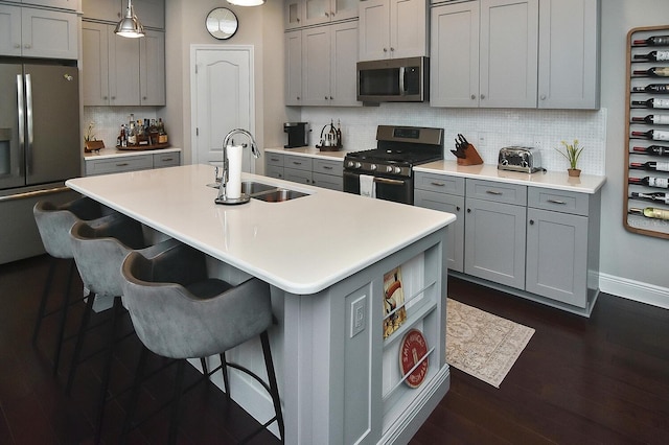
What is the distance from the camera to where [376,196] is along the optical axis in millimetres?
4285

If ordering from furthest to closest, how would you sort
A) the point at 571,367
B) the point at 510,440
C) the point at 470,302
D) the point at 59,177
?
the point at 59,177 → the point at 470,302 → the point at 571,367 → the point at 510,440

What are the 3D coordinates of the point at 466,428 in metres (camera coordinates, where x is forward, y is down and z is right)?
(2.14, 0.94, 0.60)

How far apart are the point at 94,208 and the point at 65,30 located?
7.23ft

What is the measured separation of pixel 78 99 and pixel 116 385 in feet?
10.1

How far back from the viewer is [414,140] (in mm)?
4586

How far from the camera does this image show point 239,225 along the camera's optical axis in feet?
6.88

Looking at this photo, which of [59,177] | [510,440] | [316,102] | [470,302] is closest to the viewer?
[510,440]

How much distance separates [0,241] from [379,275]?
392 cm

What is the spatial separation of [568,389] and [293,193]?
1.87m

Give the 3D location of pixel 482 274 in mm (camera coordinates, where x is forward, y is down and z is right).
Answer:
(3703, 408, 1166)

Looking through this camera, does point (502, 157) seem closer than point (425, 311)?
No

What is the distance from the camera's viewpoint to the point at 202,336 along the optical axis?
1.59m

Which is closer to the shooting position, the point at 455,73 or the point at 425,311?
the point at 425,311

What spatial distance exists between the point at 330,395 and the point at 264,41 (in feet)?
15.4

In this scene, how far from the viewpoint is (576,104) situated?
130 inches

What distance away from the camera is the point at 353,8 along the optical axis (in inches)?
189

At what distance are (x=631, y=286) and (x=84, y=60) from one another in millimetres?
5422

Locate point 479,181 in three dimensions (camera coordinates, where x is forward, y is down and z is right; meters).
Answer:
(3.60, -0.32, 1.11)

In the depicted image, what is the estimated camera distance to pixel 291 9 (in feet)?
17.9

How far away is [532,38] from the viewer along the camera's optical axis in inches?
135

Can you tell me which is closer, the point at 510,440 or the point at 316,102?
the point at 510,440

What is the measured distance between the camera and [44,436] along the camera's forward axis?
208 centimetres
